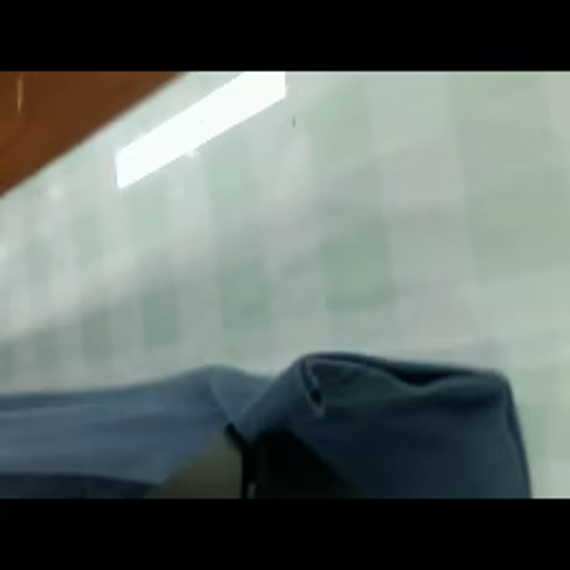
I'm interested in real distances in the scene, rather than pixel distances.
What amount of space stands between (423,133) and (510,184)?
5.2 centimetres

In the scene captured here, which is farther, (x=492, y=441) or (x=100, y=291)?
(x=100, y=291)

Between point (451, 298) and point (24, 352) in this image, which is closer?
point (451, 298)

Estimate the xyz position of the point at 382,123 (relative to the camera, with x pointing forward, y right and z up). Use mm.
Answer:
(305, 71, 101)

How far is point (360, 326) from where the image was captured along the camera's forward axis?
31.2 centimetres

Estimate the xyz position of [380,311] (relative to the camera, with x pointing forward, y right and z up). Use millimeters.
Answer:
(304, 69, 3)

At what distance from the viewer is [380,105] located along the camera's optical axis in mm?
307

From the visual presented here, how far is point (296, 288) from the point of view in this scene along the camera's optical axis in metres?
0.339

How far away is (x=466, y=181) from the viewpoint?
27.6 cm

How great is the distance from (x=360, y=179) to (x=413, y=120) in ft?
0.128

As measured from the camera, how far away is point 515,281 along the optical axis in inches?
10.24

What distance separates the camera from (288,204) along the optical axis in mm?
344

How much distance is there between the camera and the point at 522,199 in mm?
259

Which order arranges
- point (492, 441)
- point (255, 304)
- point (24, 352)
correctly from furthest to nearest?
point (24, 352) > point (255, 304) > point (492, 441)

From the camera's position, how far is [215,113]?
0.386 meters

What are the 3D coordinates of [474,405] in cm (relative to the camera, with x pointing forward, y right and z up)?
(26.4, 10.3, -4.0)

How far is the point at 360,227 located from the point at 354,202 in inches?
0.57

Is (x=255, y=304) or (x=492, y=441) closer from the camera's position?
(x=492, y=441)

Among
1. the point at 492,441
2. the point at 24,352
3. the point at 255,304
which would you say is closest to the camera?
the point at 492,441

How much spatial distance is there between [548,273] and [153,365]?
0.874 feet

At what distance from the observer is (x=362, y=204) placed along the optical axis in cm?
31.2

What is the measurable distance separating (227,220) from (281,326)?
82mm

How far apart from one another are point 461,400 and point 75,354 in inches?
13.05
